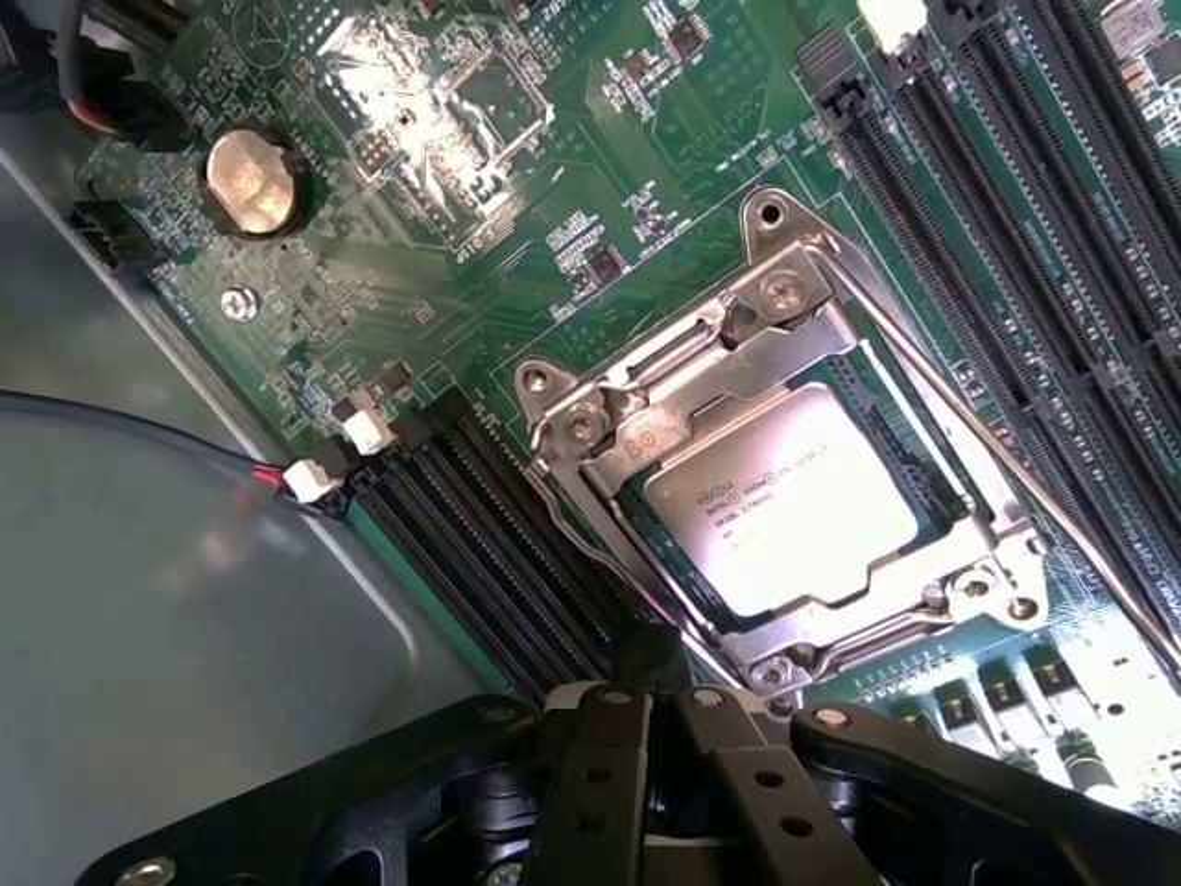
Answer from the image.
Ignore everything else; how wide is the round coin battery?
My estimate is 0.8 inches.
the cpu how wide
Maybe 1.7 inches.
Estimate the camera's range to the cpu.
The depth is 5.6 inches.
